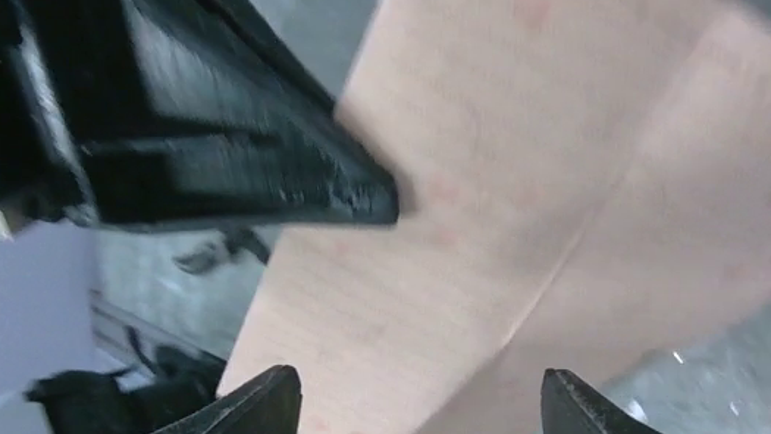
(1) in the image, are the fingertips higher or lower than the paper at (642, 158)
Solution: The fingertips are lower in the image.
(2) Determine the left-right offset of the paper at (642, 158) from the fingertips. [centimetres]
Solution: Something like 5.4 centimetres right.
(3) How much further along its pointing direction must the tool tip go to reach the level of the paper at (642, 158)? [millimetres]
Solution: Still 46 millimetres.
